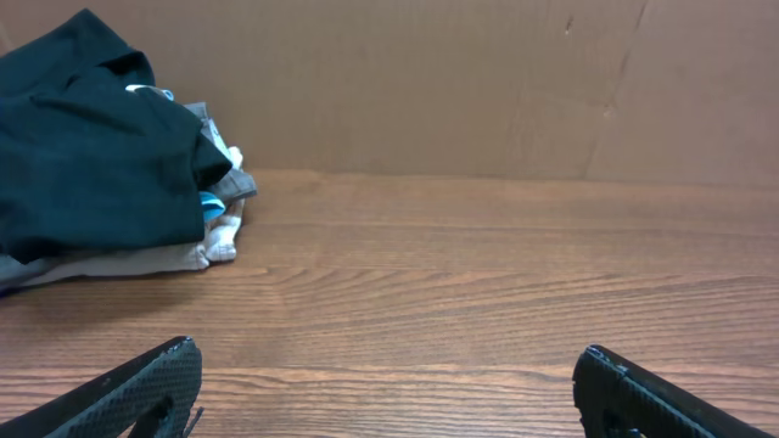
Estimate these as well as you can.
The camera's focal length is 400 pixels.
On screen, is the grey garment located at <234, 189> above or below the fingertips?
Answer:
Above.
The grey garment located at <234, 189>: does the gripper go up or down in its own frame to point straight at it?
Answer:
Down.
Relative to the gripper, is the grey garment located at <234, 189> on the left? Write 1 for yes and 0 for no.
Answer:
1
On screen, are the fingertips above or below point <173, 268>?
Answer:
Below.
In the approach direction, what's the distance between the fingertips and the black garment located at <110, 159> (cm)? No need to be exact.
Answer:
Approximately 22 cm.
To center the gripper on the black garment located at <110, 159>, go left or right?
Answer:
Left.
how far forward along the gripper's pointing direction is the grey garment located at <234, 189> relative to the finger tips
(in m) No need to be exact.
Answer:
Approximately 0.30 m.
